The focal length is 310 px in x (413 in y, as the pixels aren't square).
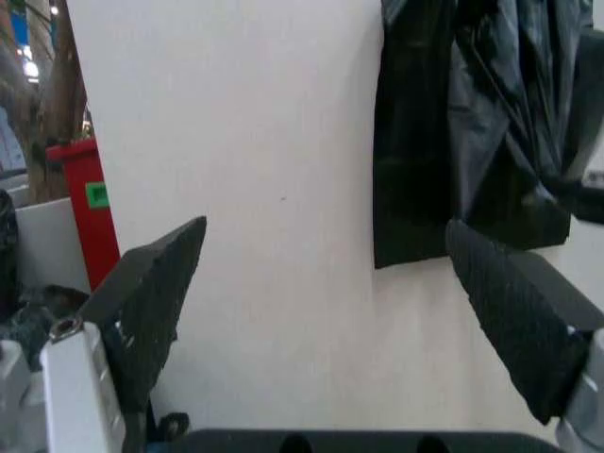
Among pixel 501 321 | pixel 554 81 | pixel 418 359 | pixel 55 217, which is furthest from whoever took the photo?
pixel 55 217

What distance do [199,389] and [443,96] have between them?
1.724 feet

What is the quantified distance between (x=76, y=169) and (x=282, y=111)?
17.91 inches

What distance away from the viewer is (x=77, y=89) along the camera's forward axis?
77.0 cm

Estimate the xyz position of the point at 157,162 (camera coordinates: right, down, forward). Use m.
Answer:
(-0.209, -0.075, 0.455)

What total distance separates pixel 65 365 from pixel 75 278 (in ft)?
2.555

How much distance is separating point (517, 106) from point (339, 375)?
1.324 ft

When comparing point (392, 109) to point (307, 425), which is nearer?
point (392, 109)

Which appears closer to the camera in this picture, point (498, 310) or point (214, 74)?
point (498, 310)

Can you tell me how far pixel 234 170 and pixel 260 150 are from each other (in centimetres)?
4.6

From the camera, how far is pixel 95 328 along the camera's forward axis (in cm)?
7.3

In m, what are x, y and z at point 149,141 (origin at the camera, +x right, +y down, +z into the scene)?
(-0.217, -0.097, 0.448)

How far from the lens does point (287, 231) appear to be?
1.581 ft

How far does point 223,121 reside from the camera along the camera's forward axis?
1.453ft

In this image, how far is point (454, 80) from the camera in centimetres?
39.5

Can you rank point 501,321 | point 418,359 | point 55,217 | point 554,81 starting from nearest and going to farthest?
point 501,321 → point 554,81 → point 418,359 → point 55,217

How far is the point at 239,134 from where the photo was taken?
44.8 centimetres

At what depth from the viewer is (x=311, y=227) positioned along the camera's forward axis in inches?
18.92

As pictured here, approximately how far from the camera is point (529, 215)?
45.1 centimetres

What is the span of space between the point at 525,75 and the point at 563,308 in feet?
1.326

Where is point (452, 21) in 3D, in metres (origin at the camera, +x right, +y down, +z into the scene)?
(0.197, -0.198, 0.385)

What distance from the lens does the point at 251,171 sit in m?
0.460
